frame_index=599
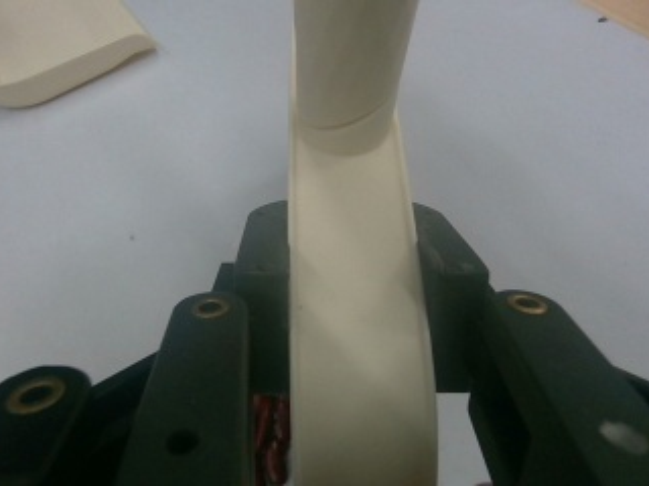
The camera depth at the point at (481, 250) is 0.187 m.
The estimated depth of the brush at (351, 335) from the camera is 0.079 m.
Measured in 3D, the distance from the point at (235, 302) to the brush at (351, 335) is 0.021 m.
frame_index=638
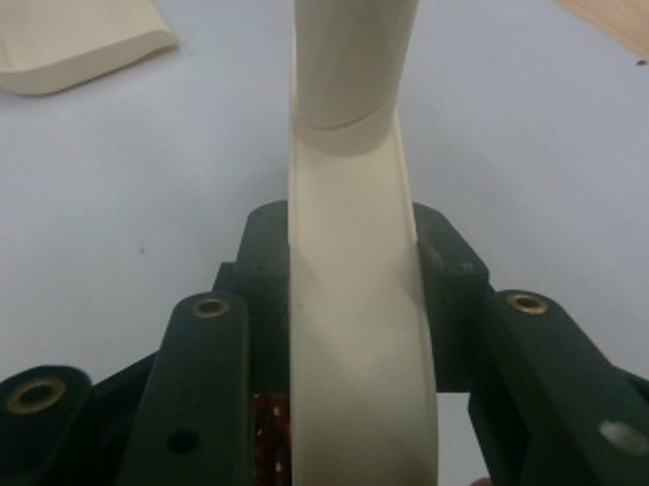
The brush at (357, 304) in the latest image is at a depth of 0.083 m.
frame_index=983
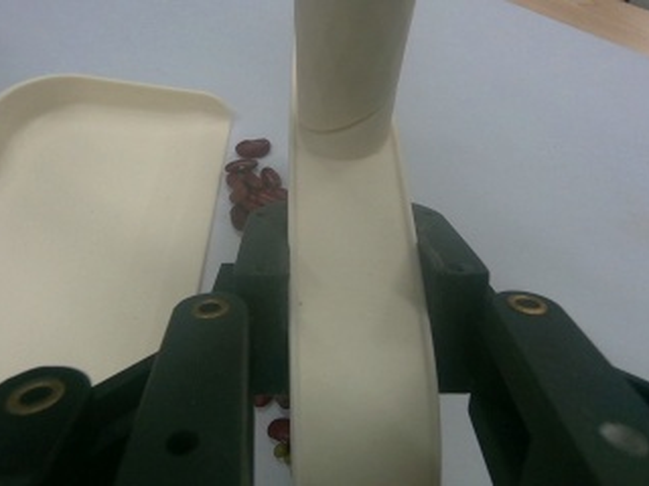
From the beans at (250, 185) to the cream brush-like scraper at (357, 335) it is 0.141 m.
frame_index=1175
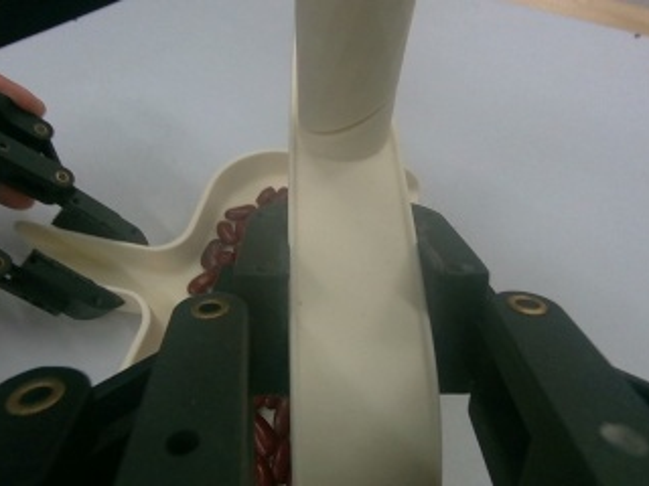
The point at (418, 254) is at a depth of 0.087 m.
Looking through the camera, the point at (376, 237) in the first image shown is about 0.089 m away.
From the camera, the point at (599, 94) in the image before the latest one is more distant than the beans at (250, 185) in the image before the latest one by 0.052 m.
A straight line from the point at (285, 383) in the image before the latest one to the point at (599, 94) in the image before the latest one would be 0.270 m long.
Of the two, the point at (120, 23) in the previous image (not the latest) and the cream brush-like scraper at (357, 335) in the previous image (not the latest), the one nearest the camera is the cream brush-like scraper at (357, 335) in the previous image (not the latest).
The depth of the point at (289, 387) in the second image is 0.079 m.
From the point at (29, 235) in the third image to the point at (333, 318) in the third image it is 0.170 m.
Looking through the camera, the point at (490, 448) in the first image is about 0.073 m away.
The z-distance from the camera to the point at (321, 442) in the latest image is 0.069 m.
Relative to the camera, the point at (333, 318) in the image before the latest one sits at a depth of 0.080 m.
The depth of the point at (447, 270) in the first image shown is 0.079 m.
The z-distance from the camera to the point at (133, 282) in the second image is 0.181 m.
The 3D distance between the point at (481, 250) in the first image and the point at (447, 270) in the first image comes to 0.117 m.
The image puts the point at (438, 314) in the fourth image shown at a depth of 0.080 m.
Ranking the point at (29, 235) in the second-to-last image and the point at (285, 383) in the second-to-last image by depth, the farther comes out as the point at (29, 235) in the second-to-last image.
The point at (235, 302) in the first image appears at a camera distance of 0.076 m.
